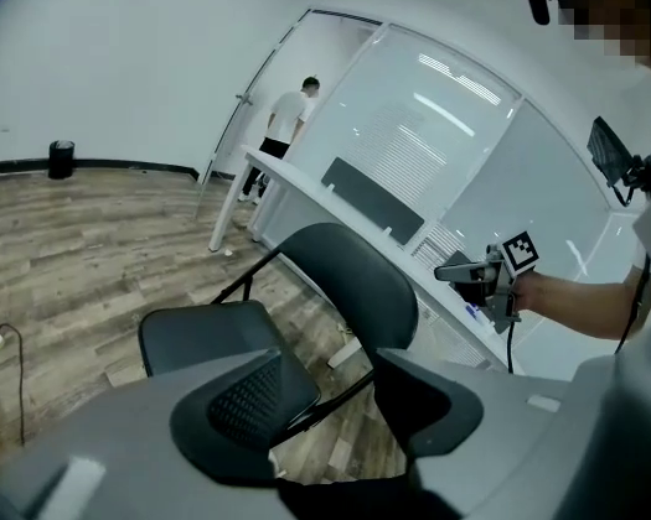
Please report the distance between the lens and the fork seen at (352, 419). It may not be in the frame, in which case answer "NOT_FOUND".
NOT_FOUND
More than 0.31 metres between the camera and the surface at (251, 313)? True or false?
true
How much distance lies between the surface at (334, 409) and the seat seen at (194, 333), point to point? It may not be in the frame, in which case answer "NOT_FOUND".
0.378 metres
